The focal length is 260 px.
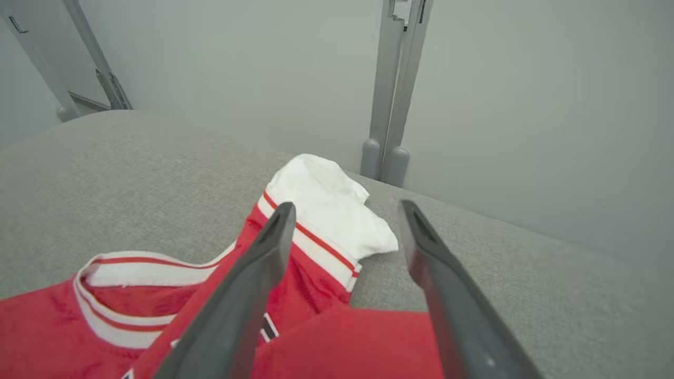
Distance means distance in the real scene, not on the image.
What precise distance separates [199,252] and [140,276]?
4.3 centimetres

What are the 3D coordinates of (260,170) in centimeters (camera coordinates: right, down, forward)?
(-8.9, -2.0, 30.6)

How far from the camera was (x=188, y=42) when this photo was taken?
620mm

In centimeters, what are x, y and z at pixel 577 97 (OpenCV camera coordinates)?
(35.6, -13.4, 37.0)

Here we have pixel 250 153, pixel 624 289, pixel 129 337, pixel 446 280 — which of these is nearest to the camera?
pixel 446 280

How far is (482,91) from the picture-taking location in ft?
1.385

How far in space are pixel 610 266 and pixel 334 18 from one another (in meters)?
0.503

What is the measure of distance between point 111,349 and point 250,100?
593mm

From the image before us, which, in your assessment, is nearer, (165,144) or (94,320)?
(94,320)

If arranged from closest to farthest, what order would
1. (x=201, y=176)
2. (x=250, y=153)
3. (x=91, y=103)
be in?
(x=201, y=176), (x=250, y=153), (x=91, y=103)

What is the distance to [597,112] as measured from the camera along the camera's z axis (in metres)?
0.369

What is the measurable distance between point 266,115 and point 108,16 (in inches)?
21.25

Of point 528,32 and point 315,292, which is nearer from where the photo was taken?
point 315,292

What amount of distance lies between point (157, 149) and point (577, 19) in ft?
1.881

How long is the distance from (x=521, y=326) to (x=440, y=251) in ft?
0.515

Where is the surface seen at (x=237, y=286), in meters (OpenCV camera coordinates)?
(-0.026, 0.026, 0.068)

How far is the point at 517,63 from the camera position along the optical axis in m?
0.379

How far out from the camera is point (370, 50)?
461 mm

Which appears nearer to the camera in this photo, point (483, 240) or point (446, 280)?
point (446, 280)

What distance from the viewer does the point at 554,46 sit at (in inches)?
13.70

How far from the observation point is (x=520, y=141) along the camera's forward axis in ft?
1.445

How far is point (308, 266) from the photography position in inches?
7.61

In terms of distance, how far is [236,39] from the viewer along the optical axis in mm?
561
